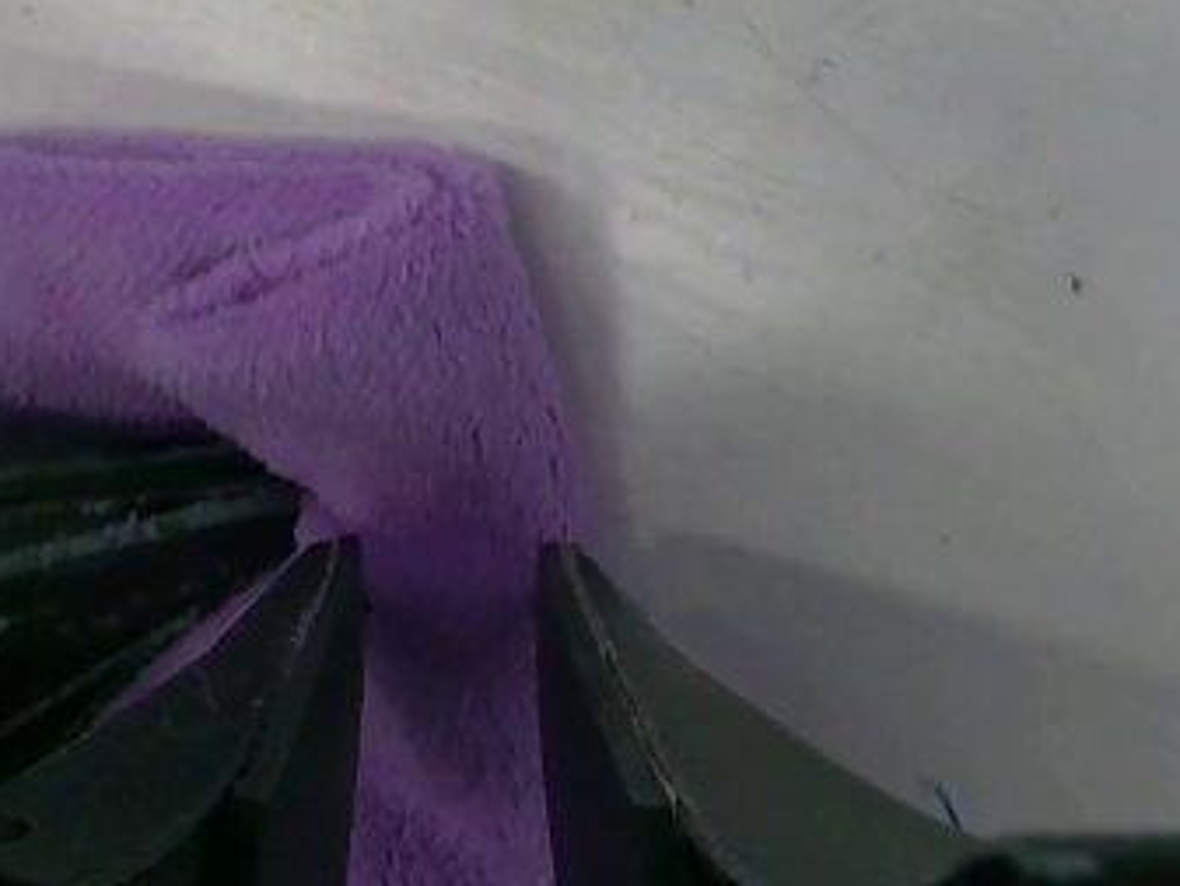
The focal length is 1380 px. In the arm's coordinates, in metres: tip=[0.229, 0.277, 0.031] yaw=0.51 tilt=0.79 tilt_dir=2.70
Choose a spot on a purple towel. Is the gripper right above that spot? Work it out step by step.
Purple towel: at (316, 302)
Spot straight below the gripper: (462, 566)
Offset right in the image ≈ -0.015 m
Offset up in the image ≈ 0.029 m
Image right, in the arm's axes = (cos(yaw), sin(yaw)) = (cos(0.51), sin(0.51)) = (0.873, 0.488)
Image up, in the arm's axes = (-sin(yaw), cos(yaw)) = (-0.488, 0.873)
Move = offset right × image right + offset up × image up = -0.015 × (0.873, 0.488) + 0.029 × (-0.488, 0.873) = (-0.027, 0.018) m
Target = tip + move = (0.229, 0.277) + (-0.027, 0.018) = (0.202, 0.295) m
Length of the move = √((-0.027)² + 0.018²) = 0.032 m
Lined up (within 0.02 m)? 0.032 ≥ 0.02, so no
